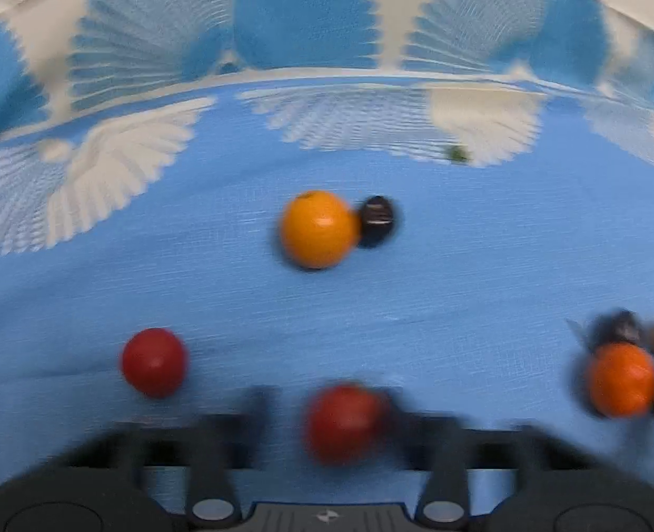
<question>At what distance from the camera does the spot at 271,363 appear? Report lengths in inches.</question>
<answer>6.8 in</answer>
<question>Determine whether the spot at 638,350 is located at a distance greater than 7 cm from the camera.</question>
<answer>Yes</answer>
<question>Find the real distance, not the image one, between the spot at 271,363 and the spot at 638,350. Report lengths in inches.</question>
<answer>7.2 in</answer>
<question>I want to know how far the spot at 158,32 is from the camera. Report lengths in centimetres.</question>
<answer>25.9 cm</answer>
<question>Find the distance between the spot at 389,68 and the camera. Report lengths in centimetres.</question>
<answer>33.2 cm</answer>
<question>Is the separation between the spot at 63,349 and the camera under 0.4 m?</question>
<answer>Yes</answer>
